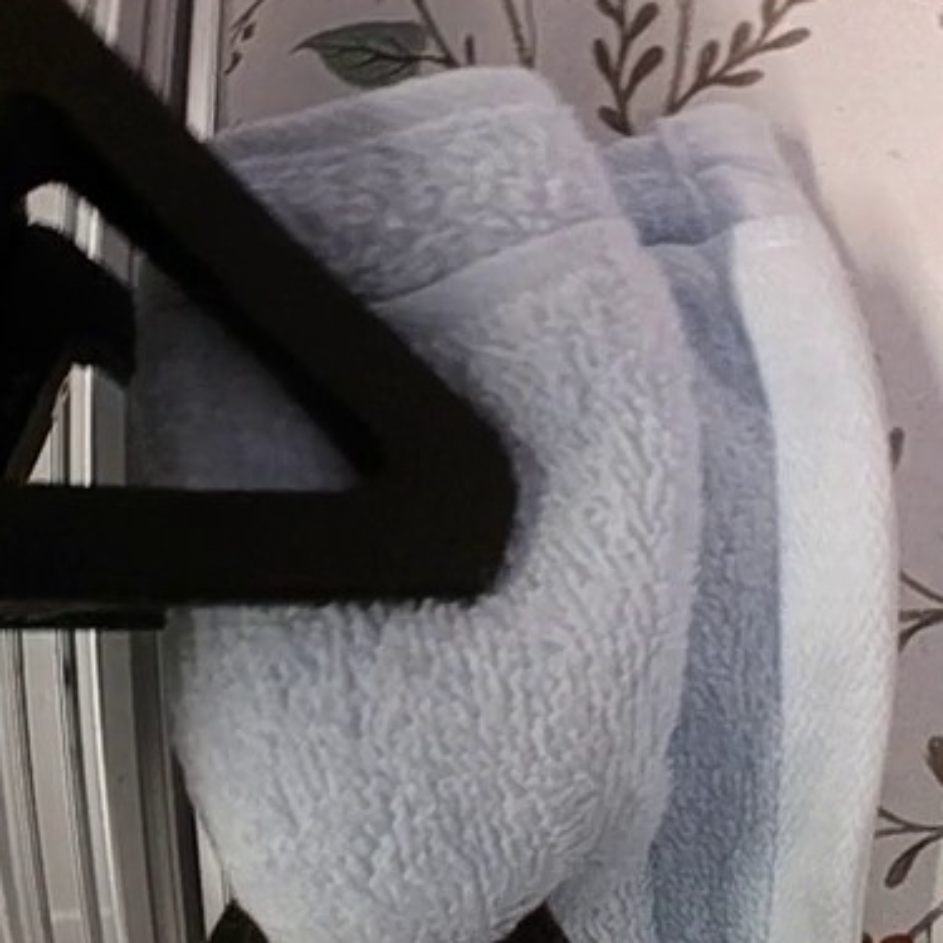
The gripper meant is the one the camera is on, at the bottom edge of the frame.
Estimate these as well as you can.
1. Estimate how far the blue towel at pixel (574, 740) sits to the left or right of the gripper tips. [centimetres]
Estimate: 1.8 centimetres right.
